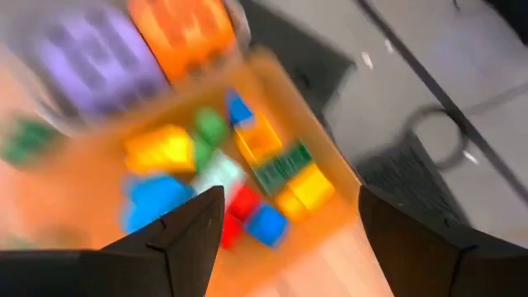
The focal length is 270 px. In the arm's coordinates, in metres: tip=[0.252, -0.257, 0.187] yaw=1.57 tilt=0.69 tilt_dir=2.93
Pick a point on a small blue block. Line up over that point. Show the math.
Small blue block: at (266, 227)
Spot straight below the gripper: (249, 219)
Gap right in the picture ≈ 0.014 m
Gap up in the picture ≈ -0.008 m
Picture right, in the arm's axes = (cos(yaw), sin(yaw)) = (cos(1.57), sin(1.57)) = (0.001, 1.000)
Picture up, in the arm's axes = (-sin(yaw), cos(yaw)) = (-1.000, 0.001)
Move = gap right × picture right + gap up × picture up = 0.014 × (0.001, 1.000) + (-0.008) × (-1.000, 0.001) = (0.008, 0.014) m
Target = tip + move = (0.252, -0.257) + (0.008, 0.014) = (0.260, -0.243) m
Distance to move = √(0.008² + 0.014²) = 0.016 m
Lined up before the move (within 0.02 m)? 0.016 < 0.02, so yes
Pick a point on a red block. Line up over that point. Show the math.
Red block: at (242, 207)
Spot straight below the gripper: (249, 219)
Gap right in the picture ≈ -0.006 m
Gap up in the picture ≈ 0.011 m
Picture right, in the arm's axes = (cos(yaw), sin(yaw)) = (cos(1.57), sin(1.57)) = (0.001, 1.000)
Picture up, in the arm's axes = (-sin(yaw), cos(yaw)) = (-1.000, 0.001)
Move = gap right × picture right + gap up × picture up = -0.006 × (0.001, 1.000) + 0.011 × (-1.000, 0.001) = (-0.011, -0.006) m
Target = tip + move = (0.252, -0.257) + (-0.011, -0.006) = (0.241, -0.263) m
Distance to move = √((-0.011)² + (-0.006)²) = 0.013 m
Lined up before the move (within 0.02 m)? 0.013 < 0.02, so yes
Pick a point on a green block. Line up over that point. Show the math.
Green block: at (209, 123)
Spot straight below the gripper: (249, 219)
Gap right in the picture ≈ -0.042 m
Gap up in the picture ≈ 0.091 m
Picture right, in the arm's axes = (cos(yaw), sin(yaw)) = (cos(1.57), sin(1.57)) = (0.001, 1.000)
Picture up, in the arm's axes = (-sin(yaw), cos(yaw)) = (-1.000, 0.001)
Move = gap right × picture right + gap up × picture up = -0.042 × (0.001, 1.000) + 0.091 × (-1.000, 0.001) = (-0.091, -0.042) m
Target = tip + move = (0.252, -0.257) + (-0.091, -0.042) = (0.161, -0.299) m
Distance to move = √((-0.091)² + (-0.042)²) = 0.100 m
Lined up before the move (within 0.02 m)? 0.100 ≥ 0.02, so no
